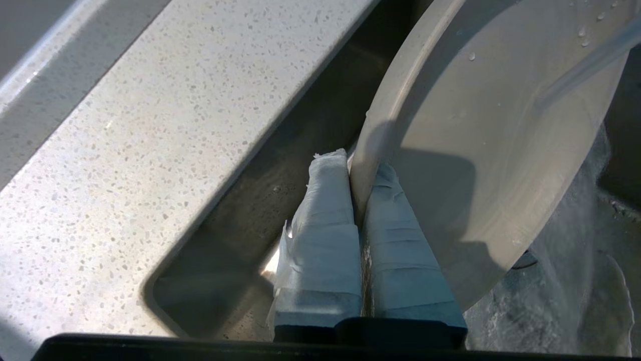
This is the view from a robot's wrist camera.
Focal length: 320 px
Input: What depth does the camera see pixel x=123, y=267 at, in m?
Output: 0.247 meters
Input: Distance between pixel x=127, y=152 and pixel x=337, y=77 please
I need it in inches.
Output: 7.8 inches
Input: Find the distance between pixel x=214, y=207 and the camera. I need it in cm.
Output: 26.3 centimeters
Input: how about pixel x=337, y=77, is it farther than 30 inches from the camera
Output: no
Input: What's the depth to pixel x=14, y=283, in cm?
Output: 24.9 centimeters
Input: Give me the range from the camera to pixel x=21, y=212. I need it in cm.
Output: 26.0 centimeters
